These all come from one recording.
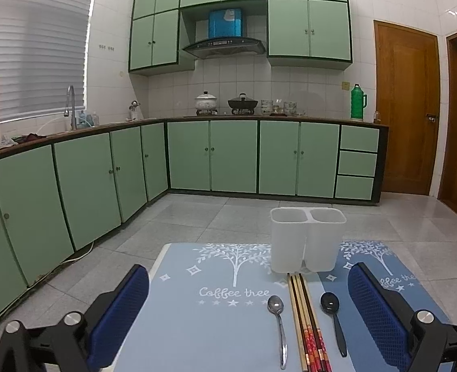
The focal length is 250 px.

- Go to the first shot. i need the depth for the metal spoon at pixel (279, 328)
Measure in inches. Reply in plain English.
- 13.5 inches from the camera.
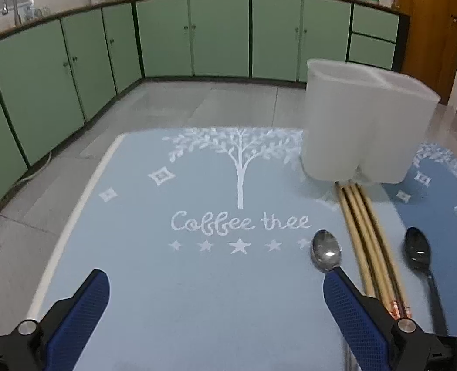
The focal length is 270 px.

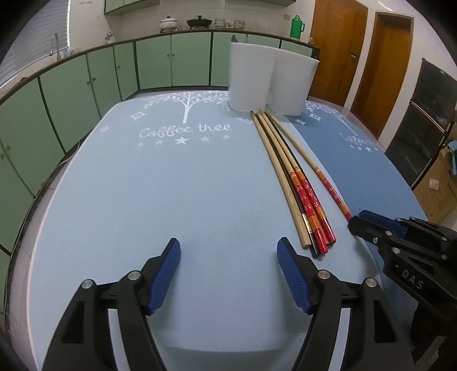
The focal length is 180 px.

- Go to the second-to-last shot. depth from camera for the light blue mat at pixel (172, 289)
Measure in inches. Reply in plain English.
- Estimated at 7.6 inches.
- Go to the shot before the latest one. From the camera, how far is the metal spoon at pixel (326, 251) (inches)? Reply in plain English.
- Around 8.1 inches.
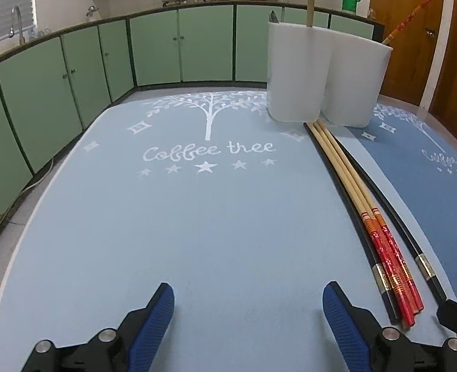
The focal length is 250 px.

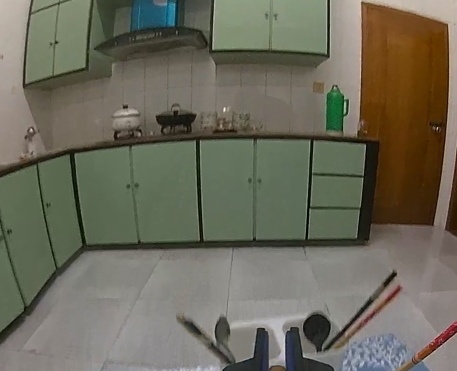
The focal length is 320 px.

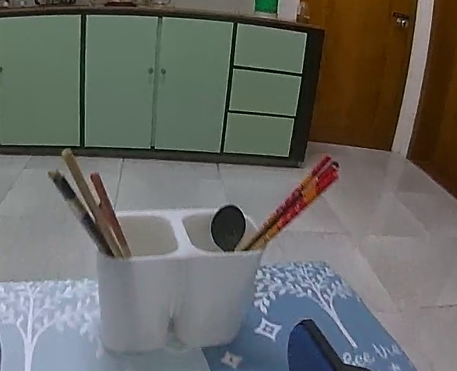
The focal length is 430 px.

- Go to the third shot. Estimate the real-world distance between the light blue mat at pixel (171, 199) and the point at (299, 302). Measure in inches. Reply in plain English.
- Best guess: 5.0 inches.
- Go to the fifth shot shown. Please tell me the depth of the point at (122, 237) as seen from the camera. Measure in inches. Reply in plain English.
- I'd estimate 86.8 inches.
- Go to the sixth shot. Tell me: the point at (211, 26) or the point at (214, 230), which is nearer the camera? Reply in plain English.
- I'd say the point at (214, 230).
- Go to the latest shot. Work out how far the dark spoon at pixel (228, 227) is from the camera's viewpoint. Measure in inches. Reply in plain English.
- 16.1 inches or so.
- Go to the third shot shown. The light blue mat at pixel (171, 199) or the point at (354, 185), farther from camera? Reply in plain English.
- The point at (354, 185) is further.
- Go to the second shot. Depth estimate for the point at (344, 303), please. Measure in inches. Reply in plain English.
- About 3.5 inches from the camera.
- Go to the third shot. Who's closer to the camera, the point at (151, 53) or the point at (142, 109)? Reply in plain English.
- Should be the point at (142, 109).
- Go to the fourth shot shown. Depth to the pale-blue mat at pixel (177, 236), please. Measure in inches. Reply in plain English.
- Close to 6.2 inches.
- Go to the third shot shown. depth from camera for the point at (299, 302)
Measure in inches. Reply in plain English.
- The depth is 2.7 inches.
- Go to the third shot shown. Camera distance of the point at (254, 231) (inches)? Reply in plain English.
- It's about 5.4 inches away.
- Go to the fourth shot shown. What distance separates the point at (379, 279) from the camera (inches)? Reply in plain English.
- Roughly 4.8 inches from the viewpoint.
